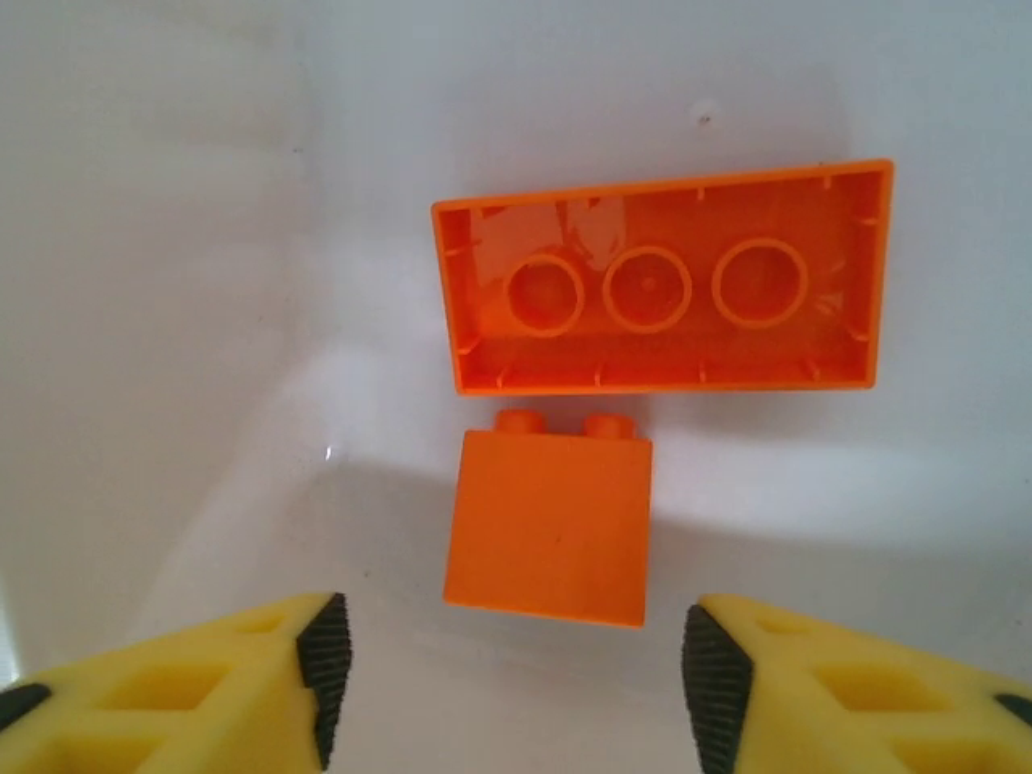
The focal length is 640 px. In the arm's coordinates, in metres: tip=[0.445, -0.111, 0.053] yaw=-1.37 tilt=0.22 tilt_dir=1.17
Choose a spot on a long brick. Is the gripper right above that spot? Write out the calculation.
Long brick: pixel (661, 284)
Spot straight below the gripper: (522, 601)
Offset right in the picture ≈ 0.020 m
Offset up in the picture ≈ 0.046 m
Picture right, in the arm's axes = (cos(yaw), sin(yaw)) = (cos(-1.37), sin(-1.37)) = (0.199, -0.980)
Picture up, in the arm's axes = (-sin(yaw), cos(yaw)) = (0.980, 0.199)
Move = offset right × picture right + offset up × picture up = 0.020 × (0.199, -0.980) + 0.046 × (0.980, 0.199) = (0.049, -0.010) m
Target = tip + move = (0.445, -0.111) + (0.049, -0.010) = (0.494, -0.121) m
Distance to move = √(0.049² + (-0.010)²) = 0.050 m
Lined up (within 0.02 m)? 0.050 ≥ 0.02, so no
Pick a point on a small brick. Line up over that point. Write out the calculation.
Small brick: pixel (550, 523)
Spot straight below the gripper: (522, 601)
Offset right in the picture ≈ 0.004 m
Offset up in the picture ≈ 0.011 m
Picture right, in the arm's axes = (cos(yaw), sin(yaw)) = (cos(-1.37), sin(-1.37)) = (0.199, -0.980)
Picture up, in the arm's axes = (-sin(yaw), cos(yaw)) = (0.980, 0.199)
Move = offset right × picture right + offset up × picture up = 0.004 × (0.199, -0.980) + 0.011 × (0.980, 0.199) = (0.012, -0.002) m
Target = tip + move = (0.445, -0.111) + (0.012, -0.002) = (0.457, -0.113) m
Distance to move = √(0.012² + (-0.002)²) = 0.012 m
Lined up before moving (within 0.02 m)? 0.012 < 0.02, so yes
